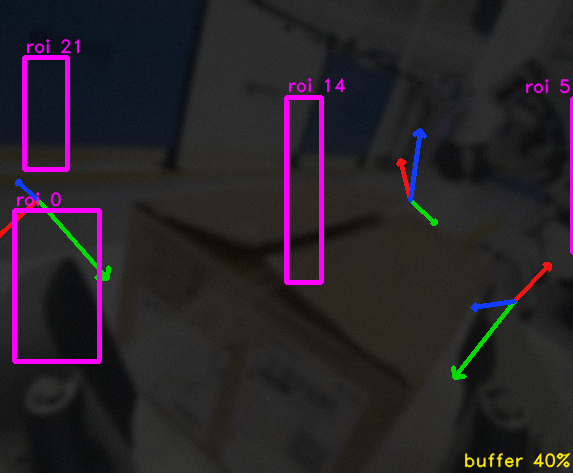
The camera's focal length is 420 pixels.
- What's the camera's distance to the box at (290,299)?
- ~0.27 m
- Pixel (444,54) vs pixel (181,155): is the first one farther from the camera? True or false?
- true
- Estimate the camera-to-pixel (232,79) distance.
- ~2.88 m
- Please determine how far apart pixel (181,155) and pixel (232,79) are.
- ~0.61 m
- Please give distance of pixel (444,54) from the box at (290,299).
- ~6.40 m
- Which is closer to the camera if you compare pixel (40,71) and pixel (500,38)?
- pixel (40,71)
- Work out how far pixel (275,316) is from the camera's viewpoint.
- ~0.26 m
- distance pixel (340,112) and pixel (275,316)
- ~3.96 m
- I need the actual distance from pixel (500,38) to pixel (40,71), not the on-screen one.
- ~4.91 m
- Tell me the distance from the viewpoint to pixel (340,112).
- ~3.99 m
